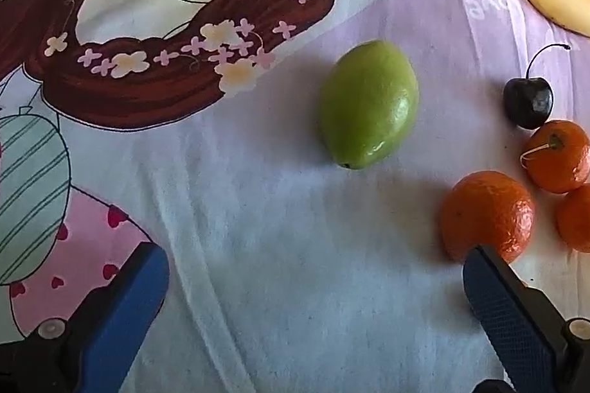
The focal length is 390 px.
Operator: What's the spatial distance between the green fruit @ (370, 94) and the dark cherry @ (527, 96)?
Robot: My estimate is 9.2 cm.
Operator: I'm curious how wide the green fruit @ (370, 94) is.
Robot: I'd estimate 4.4 cm.
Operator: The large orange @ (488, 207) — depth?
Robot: 13.6 cm.
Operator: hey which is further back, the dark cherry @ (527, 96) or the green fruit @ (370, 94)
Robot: I think the dark cherry.
